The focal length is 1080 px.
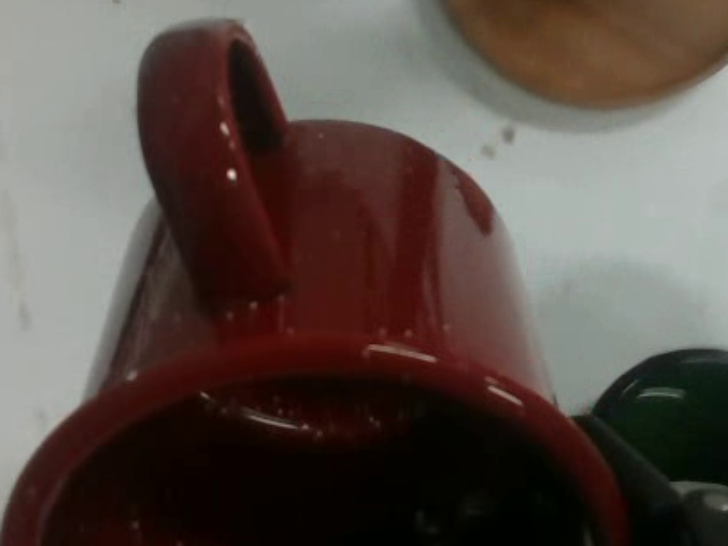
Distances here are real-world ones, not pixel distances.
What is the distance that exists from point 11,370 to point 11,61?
138 millimetres

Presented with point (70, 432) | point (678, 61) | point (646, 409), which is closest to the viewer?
point (70, 432)

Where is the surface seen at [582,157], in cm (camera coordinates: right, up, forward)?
(9.5, 5.0, 46.6)

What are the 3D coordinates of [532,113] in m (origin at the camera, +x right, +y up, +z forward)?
(0.074, 0.070, 0.470)

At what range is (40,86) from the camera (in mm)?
486

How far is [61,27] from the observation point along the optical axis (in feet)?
1.607

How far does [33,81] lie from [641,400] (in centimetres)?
29.7

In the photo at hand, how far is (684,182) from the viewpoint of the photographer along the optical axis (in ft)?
1.515

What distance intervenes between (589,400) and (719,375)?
0.268 ft

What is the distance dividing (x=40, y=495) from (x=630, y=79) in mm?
376

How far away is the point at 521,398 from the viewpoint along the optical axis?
13.4 centimetres

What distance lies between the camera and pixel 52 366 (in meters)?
0.466

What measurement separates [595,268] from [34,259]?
242 millimetres

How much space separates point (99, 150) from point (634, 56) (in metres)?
0.237

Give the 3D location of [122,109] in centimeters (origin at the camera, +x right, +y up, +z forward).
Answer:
(-10.7, 7.3, 48.2)

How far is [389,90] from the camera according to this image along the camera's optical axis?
1.563 ft

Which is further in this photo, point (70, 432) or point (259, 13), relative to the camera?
point (259, 13)

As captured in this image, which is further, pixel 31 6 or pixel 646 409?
pixel 31 6

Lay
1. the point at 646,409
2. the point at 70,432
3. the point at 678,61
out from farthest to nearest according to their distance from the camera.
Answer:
the point at 678,61 → the point at 646,409 → the point at 70,432

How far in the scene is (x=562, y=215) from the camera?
46.3 cm

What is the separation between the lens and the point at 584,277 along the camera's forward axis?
45.8cm

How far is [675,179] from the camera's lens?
0.462m

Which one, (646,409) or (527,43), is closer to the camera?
(646,409)
